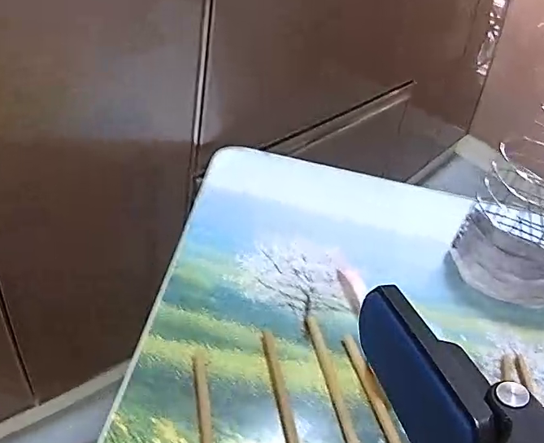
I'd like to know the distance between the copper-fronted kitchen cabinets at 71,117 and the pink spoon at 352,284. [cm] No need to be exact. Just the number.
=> 30
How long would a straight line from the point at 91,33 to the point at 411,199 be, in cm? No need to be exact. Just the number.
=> 41
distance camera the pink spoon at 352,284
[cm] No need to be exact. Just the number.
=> 47
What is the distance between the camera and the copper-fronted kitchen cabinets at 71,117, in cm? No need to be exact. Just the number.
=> 42
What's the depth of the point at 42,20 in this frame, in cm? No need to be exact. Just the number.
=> 34
